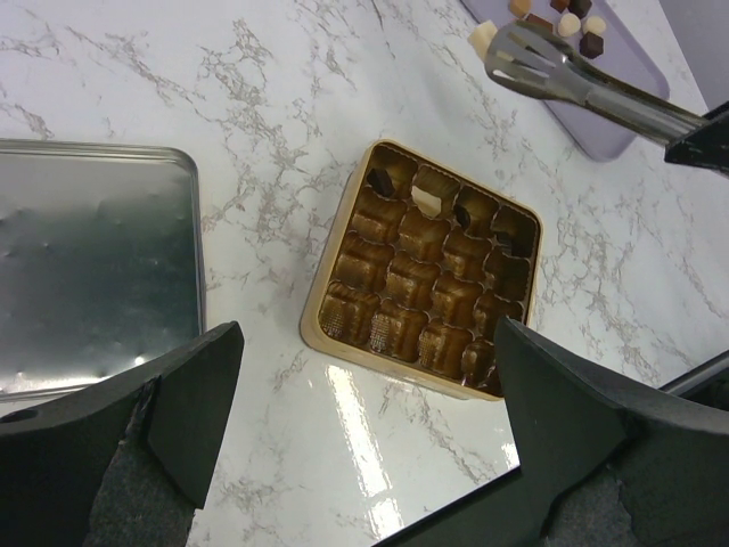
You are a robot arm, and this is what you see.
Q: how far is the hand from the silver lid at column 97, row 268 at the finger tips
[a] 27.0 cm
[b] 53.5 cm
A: [a]
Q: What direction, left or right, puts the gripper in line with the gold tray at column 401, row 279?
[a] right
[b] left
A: [a]
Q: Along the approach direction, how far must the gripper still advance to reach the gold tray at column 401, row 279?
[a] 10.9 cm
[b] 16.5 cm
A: [b]
